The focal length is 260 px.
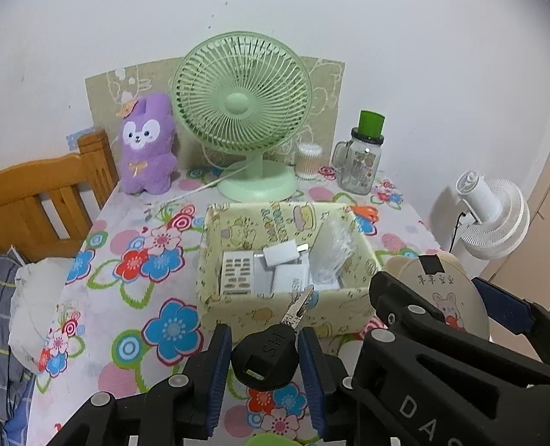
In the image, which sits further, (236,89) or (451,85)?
(451,85)

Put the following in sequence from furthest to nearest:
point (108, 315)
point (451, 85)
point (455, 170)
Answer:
point (455, 170) > point (451, 85) > point (108, 315)

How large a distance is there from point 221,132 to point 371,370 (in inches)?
15.79

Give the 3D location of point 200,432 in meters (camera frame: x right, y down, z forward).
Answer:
(-0.020, 0.056, 0.052)

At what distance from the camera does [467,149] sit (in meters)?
0.693

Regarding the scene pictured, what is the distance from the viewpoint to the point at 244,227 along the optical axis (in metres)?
0.365

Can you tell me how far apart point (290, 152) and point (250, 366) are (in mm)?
605

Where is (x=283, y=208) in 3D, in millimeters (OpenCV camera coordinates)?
(12, -20, 357)

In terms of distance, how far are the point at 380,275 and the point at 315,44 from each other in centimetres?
57.1

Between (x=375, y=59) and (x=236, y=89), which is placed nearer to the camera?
(x=236, y=89)

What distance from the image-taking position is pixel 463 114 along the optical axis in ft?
2.006

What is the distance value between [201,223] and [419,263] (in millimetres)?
395

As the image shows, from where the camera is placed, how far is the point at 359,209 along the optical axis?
0.534 metres

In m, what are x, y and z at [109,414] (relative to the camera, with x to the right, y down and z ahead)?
(-0.045, 0.050, 0.045)

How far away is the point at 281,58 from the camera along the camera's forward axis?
0.324m

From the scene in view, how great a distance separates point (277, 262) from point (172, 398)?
0.293 metres

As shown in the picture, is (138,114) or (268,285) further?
(138,114)

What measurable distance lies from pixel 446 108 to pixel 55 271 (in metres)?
1.098

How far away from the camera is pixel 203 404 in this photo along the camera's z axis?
0.059 m

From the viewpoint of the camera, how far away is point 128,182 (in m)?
0.515

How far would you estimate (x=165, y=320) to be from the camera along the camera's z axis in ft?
1.006

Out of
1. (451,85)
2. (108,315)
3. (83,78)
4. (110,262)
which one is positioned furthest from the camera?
(451,85)

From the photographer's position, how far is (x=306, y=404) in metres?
0.236
